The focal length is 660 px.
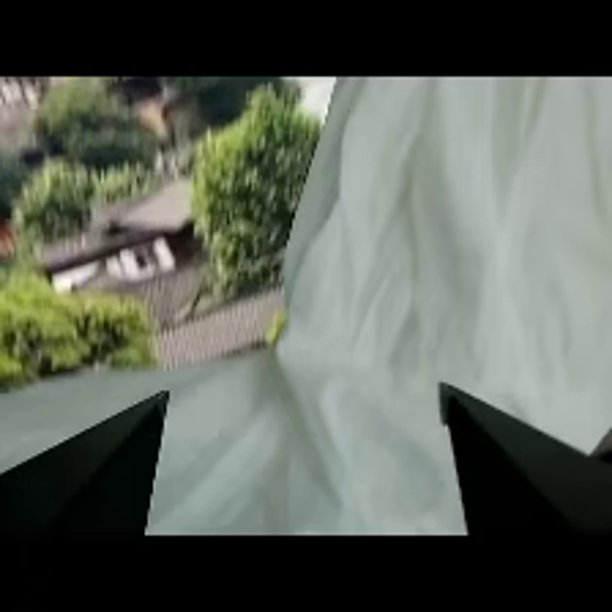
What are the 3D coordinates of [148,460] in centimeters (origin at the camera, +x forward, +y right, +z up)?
(13.5, -2.8, -3.0)

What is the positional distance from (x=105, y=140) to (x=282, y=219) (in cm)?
9.6

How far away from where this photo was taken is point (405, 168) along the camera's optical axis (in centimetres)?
32.7

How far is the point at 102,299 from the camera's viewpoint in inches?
12.78

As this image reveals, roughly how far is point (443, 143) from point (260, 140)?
92mm

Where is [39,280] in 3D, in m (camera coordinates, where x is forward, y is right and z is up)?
(0.317, -0.118, 0.018)

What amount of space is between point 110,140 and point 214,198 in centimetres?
5.7

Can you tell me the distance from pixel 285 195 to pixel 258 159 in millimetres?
23

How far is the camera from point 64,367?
32.2cm

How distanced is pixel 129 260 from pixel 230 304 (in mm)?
55

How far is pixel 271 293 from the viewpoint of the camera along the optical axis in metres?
0.343

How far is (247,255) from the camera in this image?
34.0cm

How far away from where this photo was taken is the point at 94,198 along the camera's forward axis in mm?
320

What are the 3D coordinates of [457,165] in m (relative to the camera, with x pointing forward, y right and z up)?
(0.328, 0.086, 0.076)

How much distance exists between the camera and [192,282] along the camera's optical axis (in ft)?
1.098

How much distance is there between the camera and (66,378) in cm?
32.2

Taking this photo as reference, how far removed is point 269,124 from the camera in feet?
1.111

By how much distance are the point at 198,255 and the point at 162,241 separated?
0.75 inches
